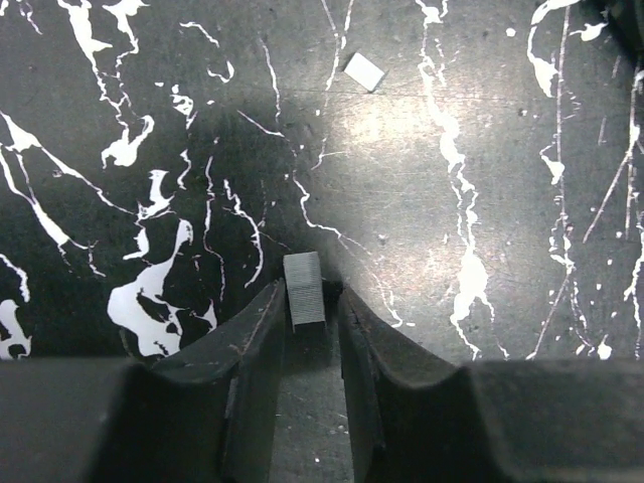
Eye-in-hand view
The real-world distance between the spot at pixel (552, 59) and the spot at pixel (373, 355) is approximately 4.9 inches.
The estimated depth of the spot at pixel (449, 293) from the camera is 6.1 inches.
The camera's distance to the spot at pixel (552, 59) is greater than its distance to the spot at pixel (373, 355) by 2.2 inches.
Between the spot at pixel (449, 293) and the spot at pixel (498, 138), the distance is 2.4 inches.
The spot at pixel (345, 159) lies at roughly 5.5 inches from the camera.
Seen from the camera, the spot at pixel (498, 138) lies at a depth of 5.6 inches.
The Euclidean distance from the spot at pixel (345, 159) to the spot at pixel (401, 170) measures 0.8 inches.
